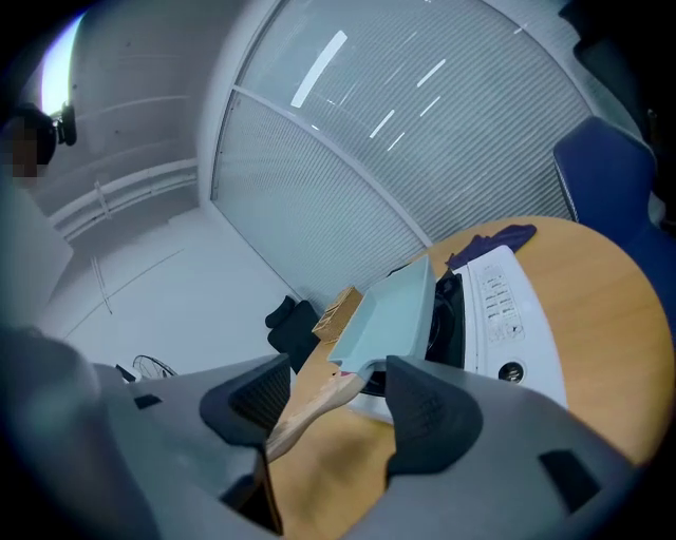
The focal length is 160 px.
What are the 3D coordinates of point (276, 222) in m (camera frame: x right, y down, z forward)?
(-0.453, -0.353, 1.082)

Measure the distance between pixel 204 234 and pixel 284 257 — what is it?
3.541 ft

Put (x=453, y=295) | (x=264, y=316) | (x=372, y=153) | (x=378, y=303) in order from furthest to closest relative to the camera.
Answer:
(x=264, y=316) → (x=372, y=153) → (x=378, y=303) → (x=453, y=295)

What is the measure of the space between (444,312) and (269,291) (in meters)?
1.526

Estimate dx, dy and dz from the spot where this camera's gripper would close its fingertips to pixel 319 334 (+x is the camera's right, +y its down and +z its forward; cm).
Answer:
(-7.8, 23.8, 57.4)

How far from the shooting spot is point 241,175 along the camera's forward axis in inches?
39.70

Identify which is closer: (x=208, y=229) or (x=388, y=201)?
(x=388, y=201)

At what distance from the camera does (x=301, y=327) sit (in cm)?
124.2

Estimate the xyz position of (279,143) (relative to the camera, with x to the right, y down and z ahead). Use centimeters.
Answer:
(-34.8, -74.6, 75.4)

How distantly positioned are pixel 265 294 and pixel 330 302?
0.669 metres

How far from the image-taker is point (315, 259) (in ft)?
3.563

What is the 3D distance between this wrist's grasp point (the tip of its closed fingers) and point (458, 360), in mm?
133

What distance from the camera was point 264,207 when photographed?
3.478 feet

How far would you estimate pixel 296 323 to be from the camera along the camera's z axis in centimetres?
126.1

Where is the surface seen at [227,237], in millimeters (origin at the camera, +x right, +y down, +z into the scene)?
(-1212, -356, 1509)

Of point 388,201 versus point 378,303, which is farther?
point 388,201

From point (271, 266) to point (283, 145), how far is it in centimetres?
97.2

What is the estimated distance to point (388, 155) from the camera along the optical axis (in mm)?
582

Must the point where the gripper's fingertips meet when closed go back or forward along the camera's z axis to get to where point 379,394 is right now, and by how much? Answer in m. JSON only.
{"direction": "forward", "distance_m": 0.068}

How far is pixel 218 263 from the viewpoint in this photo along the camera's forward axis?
1.348 metres

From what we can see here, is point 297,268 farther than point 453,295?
Yes

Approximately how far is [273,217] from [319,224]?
0.409 metres

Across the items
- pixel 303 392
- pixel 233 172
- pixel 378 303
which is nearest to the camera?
pixel 378 303

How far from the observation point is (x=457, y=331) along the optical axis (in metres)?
0.149

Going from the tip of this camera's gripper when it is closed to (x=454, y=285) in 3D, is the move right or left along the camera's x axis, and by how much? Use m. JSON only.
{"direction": "right", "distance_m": 0.185}

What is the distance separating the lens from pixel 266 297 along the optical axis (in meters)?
1.429

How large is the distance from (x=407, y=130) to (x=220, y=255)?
5.857 ft
